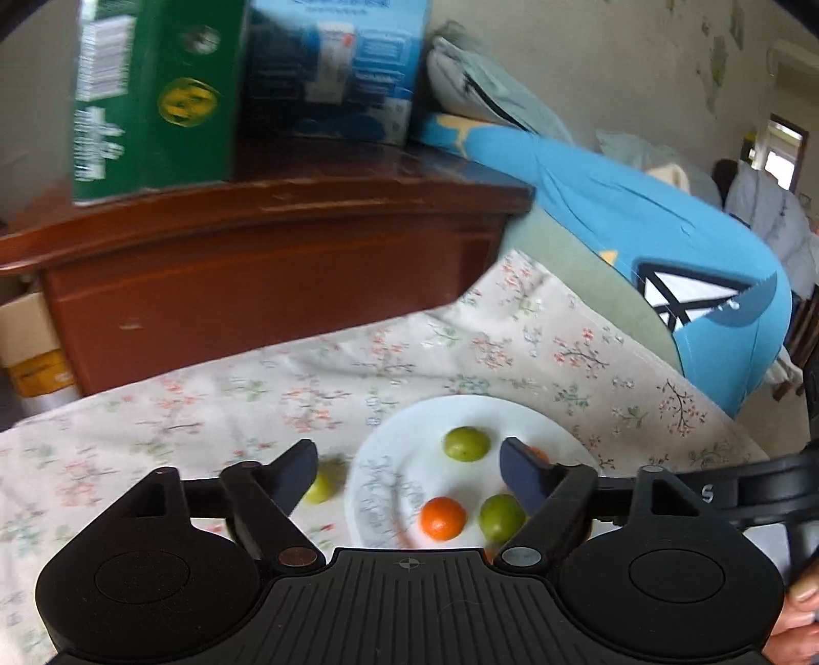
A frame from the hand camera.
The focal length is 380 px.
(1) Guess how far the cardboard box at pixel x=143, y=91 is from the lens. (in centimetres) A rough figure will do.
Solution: 14
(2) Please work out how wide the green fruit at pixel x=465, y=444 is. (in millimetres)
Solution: 35
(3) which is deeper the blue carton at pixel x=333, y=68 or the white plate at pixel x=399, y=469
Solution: blue carton
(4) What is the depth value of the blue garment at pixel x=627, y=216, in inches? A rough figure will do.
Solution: 12
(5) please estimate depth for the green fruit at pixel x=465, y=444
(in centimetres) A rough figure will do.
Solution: 27
